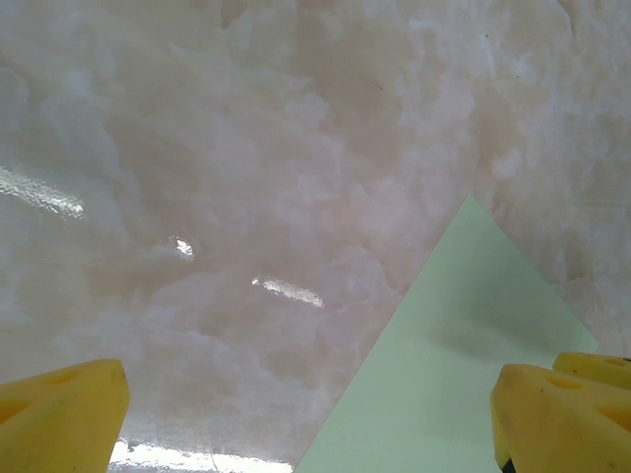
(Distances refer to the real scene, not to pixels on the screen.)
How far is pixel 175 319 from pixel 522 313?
0.22 metres

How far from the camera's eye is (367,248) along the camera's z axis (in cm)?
19.5

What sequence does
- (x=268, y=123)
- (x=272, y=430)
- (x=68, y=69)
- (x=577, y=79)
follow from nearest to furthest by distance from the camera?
1. (x=68, y=69)
2. (x=268, y=123)
3. (x=272, y=430)
4. (x=577, y=79)

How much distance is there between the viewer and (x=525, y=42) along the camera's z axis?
0.734 feet

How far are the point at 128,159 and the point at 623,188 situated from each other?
33.5 centimetres

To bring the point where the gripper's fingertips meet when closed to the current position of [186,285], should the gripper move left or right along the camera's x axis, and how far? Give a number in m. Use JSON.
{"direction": "left", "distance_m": 0.051}

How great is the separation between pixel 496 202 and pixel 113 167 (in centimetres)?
20.4

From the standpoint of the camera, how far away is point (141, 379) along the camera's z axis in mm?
157

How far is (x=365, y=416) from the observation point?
0.685ft

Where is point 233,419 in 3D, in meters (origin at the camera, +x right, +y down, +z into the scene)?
(-0.035, 0.082, 0.176)

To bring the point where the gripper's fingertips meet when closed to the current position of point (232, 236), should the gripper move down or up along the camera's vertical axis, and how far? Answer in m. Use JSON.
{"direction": "up", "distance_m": 0.035}

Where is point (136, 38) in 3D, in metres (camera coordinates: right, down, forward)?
(-0.063, -0.074, 0.140)

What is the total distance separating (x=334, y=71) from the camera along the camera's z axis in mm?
175

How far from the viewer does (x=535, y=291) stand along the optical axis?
258 millimetres

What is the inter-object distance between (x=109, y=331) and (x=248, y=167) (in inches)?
3.37

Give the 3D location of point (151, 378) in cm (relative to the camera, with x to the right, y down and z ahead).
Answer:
(-6.5, 5.7, 15.9)

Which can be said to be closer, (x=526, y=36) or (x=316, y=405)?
(x=316, y=405)

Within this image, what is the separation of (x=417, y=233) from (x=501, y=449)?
105mm

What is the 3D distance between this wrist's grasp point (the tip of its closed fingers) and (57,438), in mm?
53

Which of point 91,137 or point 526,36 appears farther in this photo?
point 526,36

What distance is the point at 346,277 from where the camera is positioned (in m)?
0.19

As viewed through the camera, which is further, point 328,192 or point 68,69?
point 328,192

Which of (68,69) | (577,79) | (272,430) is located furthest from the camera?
(577,79)

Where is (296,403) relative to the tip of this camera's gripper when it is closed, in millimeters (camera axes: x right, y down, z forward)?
(-7, 46, 96)

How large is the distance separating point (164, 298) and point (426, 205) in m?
0.14

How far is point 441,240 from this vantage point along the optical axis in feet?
0.71

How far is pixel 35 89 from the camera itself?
130mm
